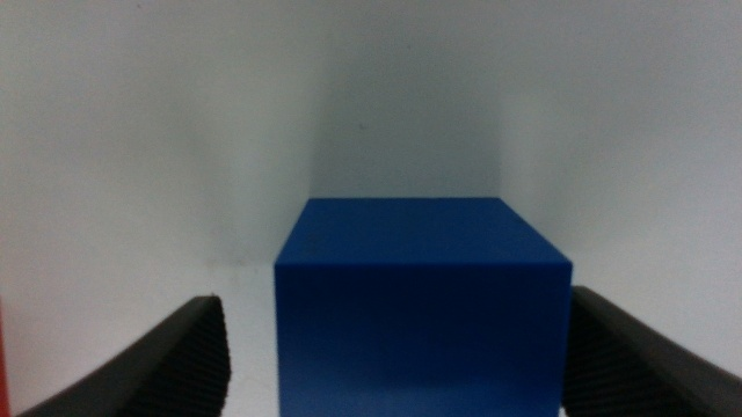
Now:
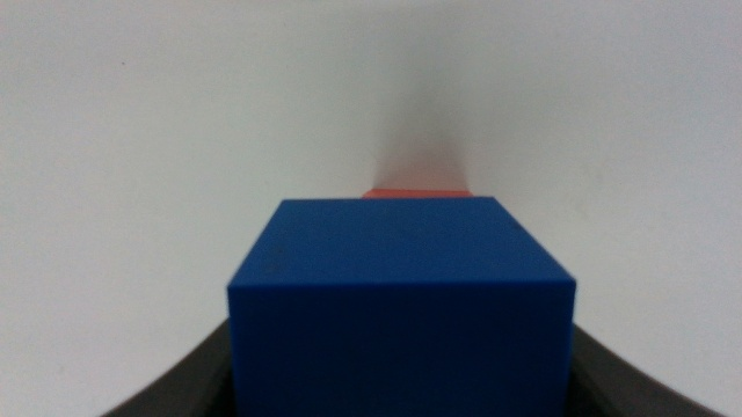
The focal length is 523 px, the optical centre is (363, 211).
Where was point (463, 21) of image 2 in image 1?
out of view
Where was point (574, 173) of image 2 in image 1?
[187, 249]
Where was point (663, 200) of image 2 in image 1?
hidden
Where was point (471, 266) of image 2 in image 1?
on the gripper
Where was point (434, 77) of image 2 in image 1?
out of view
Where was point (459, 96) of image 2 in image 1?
out of view
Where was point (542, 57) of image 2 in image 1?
[118, 19]
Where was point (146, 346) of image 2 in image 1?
out of view
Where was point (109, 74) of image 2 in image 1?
out of view
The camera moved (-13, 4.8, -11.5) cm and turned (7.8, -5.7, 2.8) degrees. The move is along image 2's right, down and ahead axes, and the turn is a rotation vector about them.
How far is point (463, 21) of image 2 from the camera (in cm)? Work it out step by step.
In image 1: out of view, so can't triangulate
Depth by eye: about 24.9 cm
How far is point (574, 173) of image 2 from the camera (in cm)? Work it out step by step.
In image 1: (187, 249)
Lens distortion: small
With the camera's turn undone = (187, 249) rotated by (-7.8, 5.7, -2.8) degrees = (244, 327)
Parallax in x = 244 - 574 = -330 px
Pixels from centre = 244 - 363 = -119 px
Depth = (focal length * move right - pixels from centre * move ahead) / parallax = (523 * (-13) - (-119) * (-11.5)) / (-330) = (-6799 - 1368.5) / (-330) = -8167.5 / (-330) = 24.8 cm
